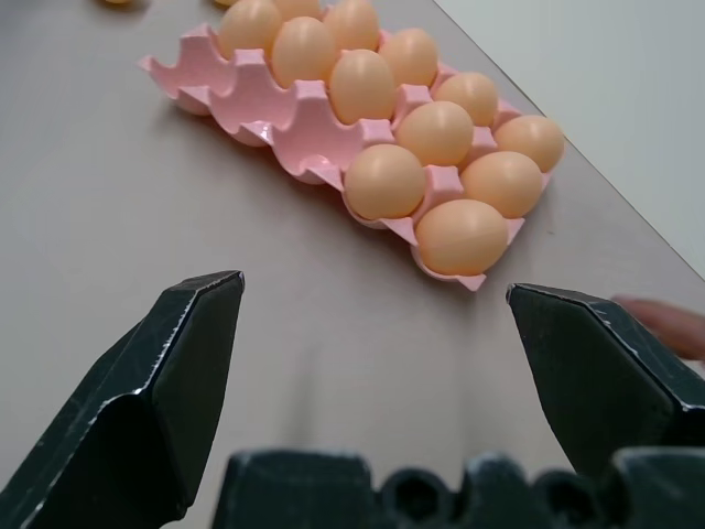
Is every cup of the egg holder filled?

No, some of the cups along one side are empty.

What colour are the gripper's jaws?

The gripper's jaws are black.

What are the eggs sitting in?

A pink egg tray

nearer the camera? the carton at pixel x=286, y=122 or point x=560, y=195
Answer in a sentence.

When the carton at pixel x=286, y=122 and point x=560, y=195 are compared by distance to the camera, the closer is the carton at pixel x=286, y=122.

